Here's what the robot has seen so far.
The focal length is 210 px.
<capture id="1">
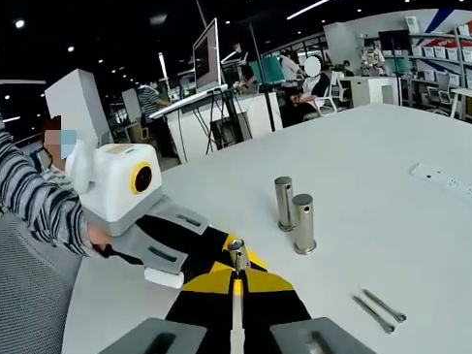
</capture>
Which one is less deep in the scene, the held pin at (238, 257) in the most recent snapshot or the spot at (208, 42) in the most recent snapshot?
held pin at (238, 257) in the most recent snapshot
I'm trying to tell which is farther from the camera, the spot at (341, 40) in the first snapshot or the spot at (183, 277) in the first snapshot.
spot at (341, 40) in the first snapshot
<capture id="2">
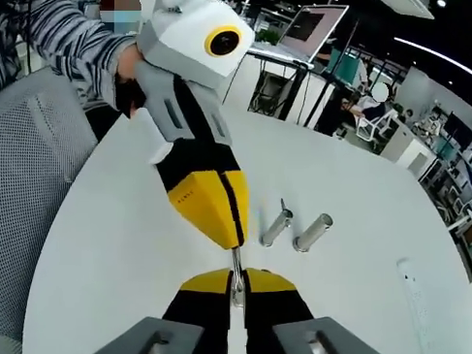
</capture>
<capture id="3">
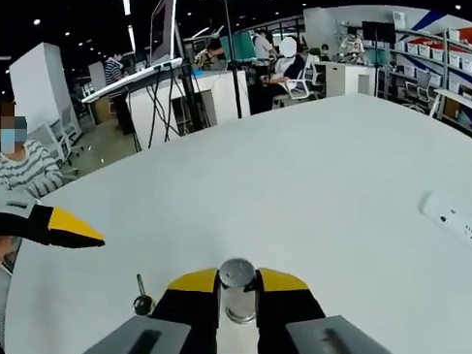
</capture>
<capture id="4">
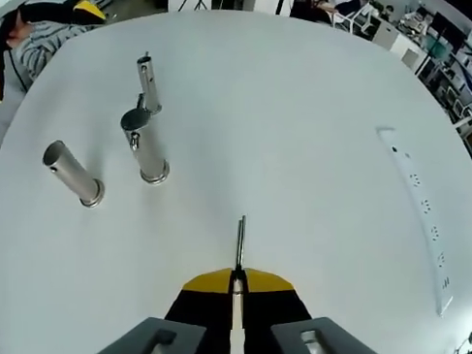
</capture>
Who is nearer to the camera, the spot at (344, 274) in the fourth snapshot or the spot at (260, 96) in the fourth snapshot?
spot at (344, 274) in the fourth snapshot
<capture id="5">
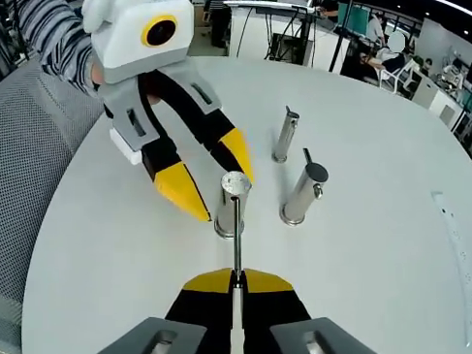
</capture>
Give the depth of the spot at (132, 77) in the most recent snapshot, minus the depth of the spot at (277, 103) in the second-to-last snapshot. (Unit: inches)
-3.9
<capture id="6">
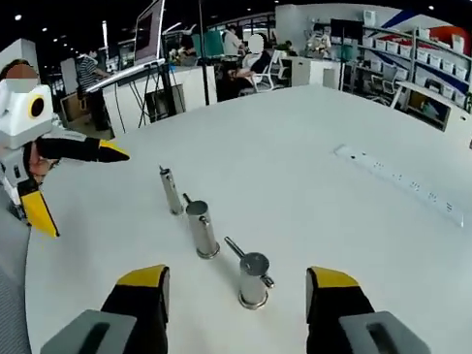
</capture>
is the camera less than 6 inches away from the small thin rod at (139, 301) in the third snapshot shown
yes
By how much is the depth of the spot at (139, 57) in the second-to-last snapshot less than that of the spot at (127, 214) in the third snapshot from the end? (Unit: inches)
1.2
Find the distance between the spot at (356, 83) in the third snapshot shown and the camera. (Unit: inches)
104.0
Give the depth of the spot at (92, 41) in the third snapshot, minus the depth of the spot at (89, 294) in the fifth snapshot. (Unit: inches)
114.0
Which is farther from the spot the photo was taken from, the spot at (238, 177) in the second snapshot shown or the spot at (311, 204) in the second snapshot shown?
spot at (311, 204) in the second snapshot shown
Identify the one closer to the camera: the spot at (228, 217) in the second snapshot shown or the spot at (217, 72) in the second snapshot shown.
spot at (228, 217) in the second snapshot shown
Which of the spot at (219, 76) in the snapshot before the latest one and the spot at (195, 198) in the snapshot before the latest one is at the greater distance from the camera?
spot at (219, 76) in the snapshot before the latest one
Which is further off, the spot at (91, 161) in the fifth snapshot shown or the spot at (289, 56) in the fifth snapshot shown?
spot at (289, 56) in the fifth snapshot shown
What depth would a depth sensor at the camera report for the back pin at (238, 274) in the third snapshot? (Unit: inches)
4.1
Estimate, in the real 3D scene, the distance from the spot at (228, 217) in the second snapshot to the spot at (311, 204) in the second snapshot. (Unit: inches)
10.6
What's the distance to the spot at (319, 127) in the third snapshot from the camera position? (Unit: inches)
16.7
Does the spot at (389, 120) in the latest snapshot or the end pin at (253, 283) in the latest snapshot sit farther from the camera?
spot at (389, 120) in the latest snapshot
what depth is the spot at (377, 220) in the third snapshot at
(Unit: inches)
7.5
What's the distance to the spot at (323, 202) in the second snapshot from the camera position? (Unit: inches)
14.0
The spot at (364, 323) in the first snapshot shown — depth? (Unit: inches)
4.4
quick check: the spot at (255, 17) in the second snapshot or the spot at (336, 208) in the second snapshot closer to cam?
spot at (336, 208) in the second snapshot
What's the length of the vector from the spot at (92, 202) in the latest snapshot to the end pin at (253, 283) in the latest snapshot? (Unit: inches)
11.7
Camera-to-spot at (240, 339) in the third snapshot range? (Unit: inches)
4.6
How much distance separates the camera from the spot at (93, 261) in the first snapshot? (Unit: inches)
10.1
